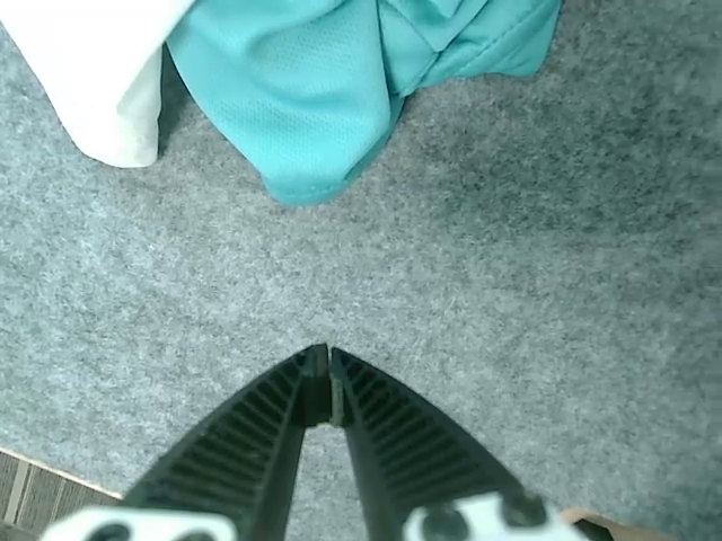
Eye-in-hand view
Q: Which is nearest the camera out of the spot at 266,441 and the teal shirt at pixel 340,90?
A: spot at 266,441
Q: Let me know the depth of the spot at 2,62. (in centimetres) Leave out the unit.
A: 18.7
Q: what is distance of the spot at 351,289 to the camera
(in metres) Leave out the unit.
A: 0.202
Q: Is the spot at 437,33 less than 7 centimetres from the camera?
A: no
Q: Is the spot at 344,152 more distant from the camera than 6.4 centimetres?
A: yes
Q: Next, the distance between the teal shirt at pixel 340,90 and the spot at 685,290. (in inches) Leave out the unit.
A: 5.8
